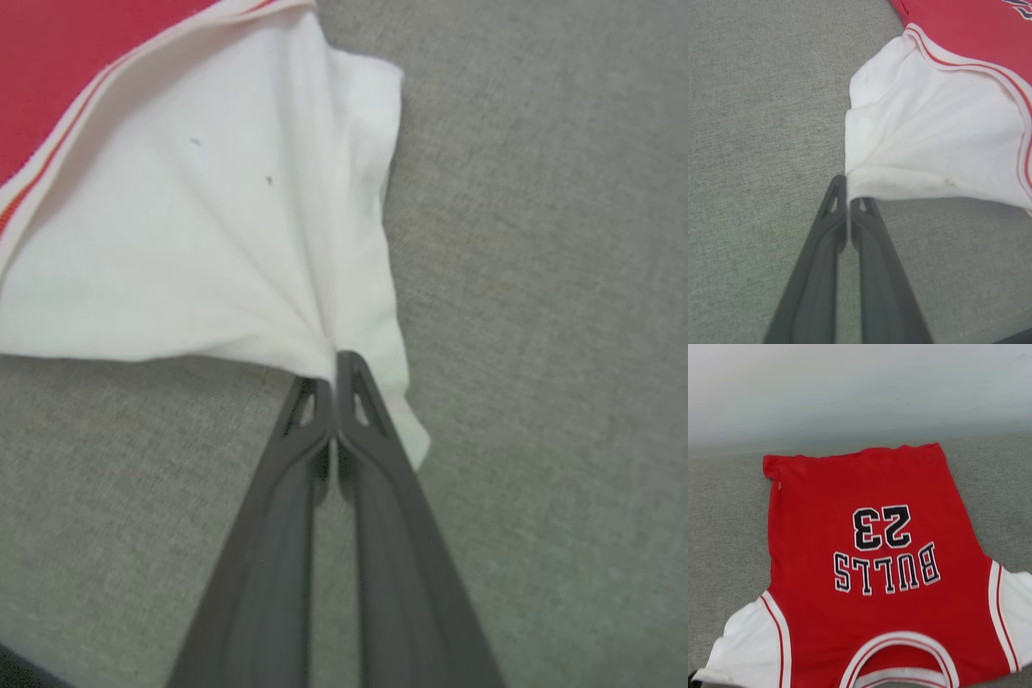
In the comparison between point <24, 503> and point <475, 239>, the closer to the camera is point <24, 503>.
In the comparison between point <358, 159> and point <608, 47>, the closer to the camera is point <358, 159>.
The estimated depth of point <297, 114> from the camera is 6.3 inches.
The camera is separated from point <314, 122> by 6.2 inches.
